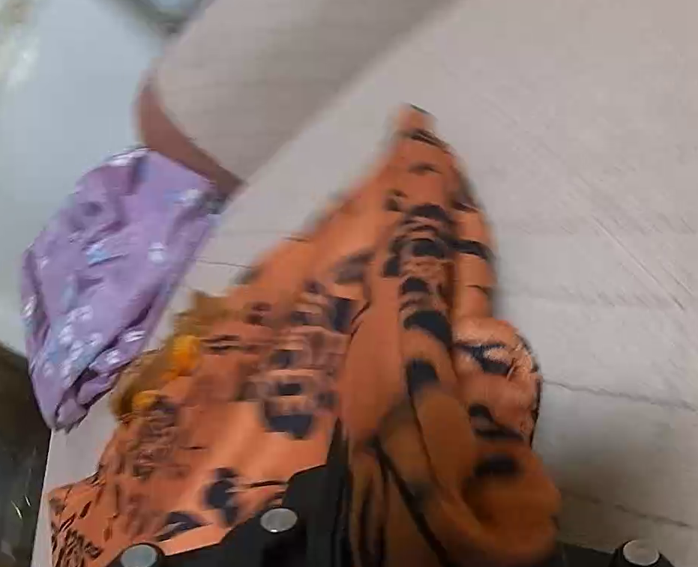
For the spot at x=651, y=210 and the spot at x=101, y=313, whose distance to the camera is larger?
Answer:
the spot at x=101, y=313
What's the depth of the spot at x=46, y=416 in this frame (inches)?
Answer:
approximately 22.5 in
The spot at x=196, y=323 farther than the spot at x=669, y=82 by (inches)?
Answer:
approximately 7.1 in
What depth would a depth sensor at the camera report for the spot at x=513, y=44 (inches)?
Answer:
approximately 10.8 in
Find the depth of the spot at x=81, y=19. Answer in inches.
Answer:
approximately 25.7 in
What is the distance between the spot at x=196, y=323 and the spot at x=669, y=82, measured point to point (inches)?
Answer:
approximately 13.3 in
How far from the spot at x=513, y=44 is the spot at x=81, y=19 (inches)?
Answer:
approximately 31.5 in
